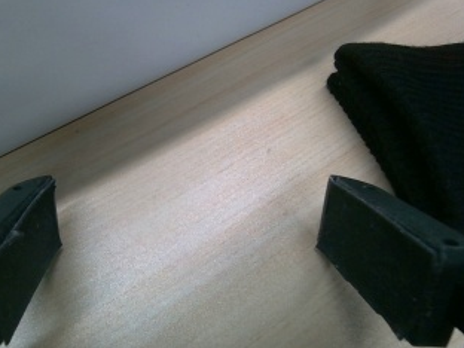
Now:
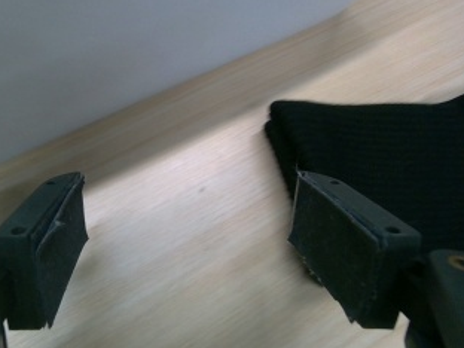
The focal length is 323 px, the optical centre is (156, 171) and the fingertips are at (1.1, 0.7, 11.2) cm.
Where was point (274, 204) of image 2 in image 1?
[355, 160]
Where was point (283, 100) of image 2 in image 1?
[352, 43]
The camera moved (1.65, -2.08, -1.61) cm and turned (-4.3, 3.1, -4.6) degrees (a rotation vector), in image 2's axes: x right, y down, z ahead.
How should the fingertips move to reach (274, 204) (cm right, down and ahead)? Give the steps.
In image 1: (355, 160)
Lens distortion: small
Without the rotation = (355, 160) rotated by (4.3, -3.1, 4.6) degrees = (333, 151)
Disparity in x = 333 - 274 = 59 px
Pixels from centre = 333 - 156 = 177 px
Depth = (focal length · move right - pixels from centre · move ahead) / disparity = (323 · 1.65 - 177 · (-1.61)) / 59 = (532.95 - (-284.97)) / 59 = 817.92 / 59 = 13.9 cm
Right of the camera = (x - centre x) · depth / focal length = (274 - 156) · 13.9 / 323 = 5.1 cm
Down from the camera = (y - centre y) · depth / focal length = (204 - 171) · 13.9 / 323 = 1.4 cm
Offset = (right, down, depth) - fingertips = (5.1, 1.4, 13.9) - (1.1, 0.7, 11.2) = (4.0, 0.7, 2.7) cm
Would the fingertips close on that exact spot? no
